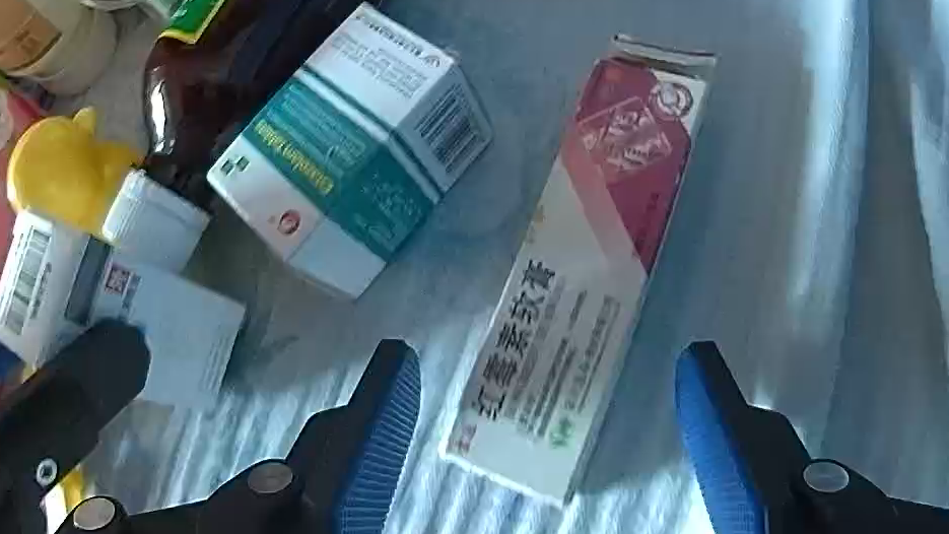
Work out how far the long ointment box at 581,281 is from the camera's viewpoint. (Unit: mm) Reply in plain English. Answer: The camera is separated from the long ointment box at 581,281 by 128 millimetres.
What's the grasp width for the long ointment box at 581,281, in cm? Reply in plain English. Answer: The long ointment box at 581,281 has a width of 2.8 centimetres.
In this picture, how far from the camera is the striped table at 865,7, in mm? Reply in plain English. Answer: The depth of the striped table at 865,7 is 166 millimetres.
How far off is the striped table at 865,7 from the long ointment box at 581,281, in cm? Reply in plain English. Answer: The long ointment box at 581,281 and the striped table at 865,7 sit about 12.2 centimetres from each other.
